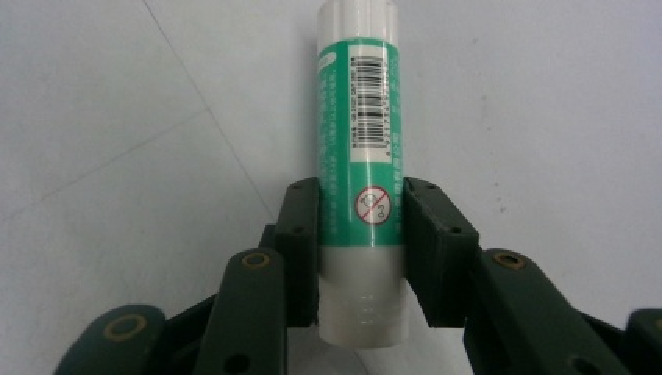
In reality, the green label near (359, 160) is 2 cm wide.
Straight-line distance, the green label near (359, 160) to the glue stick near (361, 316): 3 cm.
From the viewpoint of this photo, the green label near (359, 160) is 8 cm away.
